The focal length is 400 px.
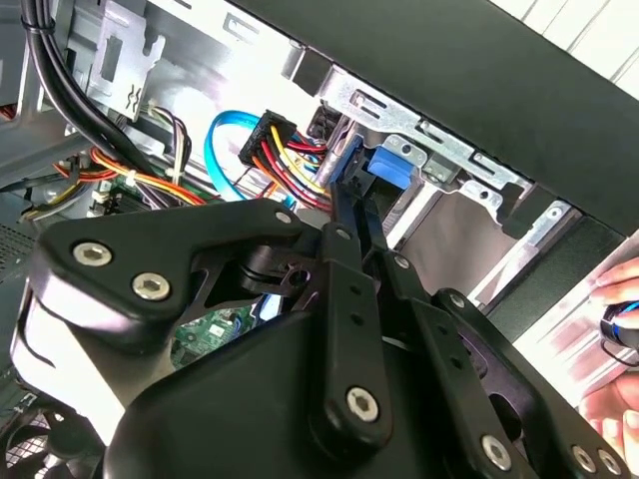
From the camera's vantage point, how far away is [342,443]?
0.198 ft

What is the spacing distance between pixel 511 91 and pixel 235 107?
22.9 cm

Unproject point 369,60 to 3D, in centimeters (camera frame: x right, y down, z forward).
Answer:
(1.6, -5.5, 12.2)

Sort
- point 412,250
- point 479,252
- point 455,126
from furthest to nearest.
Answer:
1. point 412,250
2. point 479,252
3. point 455,126

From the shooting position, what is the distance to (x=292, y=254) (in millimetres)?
109

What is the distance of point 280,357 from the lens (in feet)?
0.247

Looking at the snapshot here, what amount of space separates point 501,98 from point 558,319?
0.324m

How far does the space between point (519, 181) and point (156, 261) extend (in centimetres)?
12.3

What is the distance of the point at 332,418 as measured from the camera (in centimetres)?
6.1

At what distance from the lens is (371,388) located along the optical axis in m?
0.068

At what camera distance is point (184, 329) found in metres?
0.399

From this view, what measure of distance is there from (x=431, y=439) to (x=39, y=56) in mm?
207

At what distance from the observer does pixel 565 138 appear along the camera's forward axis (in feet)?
0.415

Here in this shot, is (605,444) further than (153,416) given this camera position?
Yes

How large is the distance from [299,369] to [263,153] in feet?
0.367

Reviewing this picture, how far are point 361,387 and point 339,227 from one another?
64 mm

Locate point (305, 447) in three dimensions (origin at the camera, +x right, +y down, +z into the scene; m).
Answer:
(-0.002, 0.033, 0.062)

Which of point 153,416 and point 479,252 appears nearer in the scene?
point 153,416

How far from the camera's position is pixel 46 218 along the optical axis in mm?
349

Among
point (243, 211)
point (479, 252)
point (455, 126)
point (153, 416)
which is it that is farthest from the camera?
point (479, 252)

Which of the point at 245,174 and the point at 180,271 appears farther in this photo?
the point at 245,174

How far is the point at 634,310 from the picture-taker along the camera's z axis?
318 millimetres

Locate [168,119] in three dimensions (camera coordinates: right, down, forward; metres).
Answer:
(-0.104, -0.082, 0.272)
